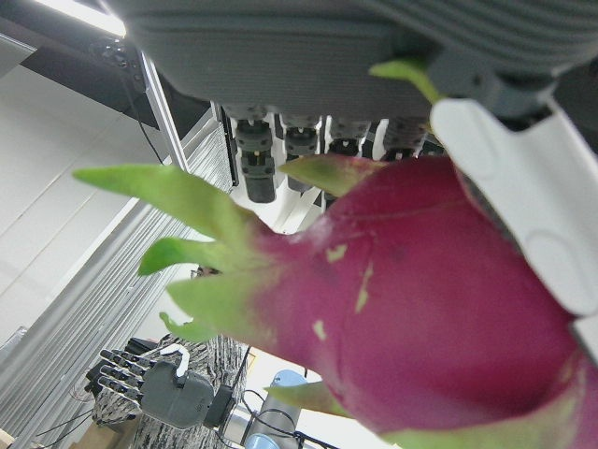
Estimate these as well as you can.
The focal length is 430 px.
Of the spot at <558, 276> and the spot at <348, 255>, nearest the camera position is the spot at <558, 276>.
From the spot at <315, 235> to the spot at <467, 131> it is four centimetres.
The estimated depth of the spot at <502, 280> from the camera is eight centimetres.
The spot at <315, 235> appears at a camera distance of ten centimetres.
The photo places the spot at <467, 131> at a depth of seven centimetres.
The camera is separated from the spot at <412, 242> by eight centimetres.
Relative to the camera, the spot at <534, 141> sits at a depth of six centimetres.
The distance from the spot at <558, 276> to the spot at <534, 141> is two centimetres.
